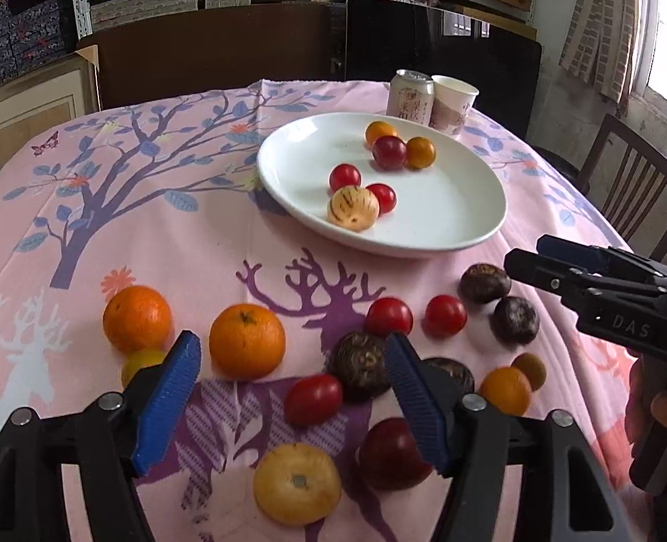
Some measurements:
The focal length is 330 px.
Question: Say the depth of pixel 224,54. Use cm.
Answer: 87.5

Question: Which has the larger distance to the camera, pixel 378,90 or pixel 481,182?
Answer: pixel 378,90

Question: distance from camera to pixel 258,315? Use cm.
Answer: 17.6

Question: Is it pixel 281,392 or pixel 321,131 that's farther from the camera?
Answer: pixel 321,131

Question: For this image, determine the depth of pixel 243,48. Use cm.
Answer: 88.1

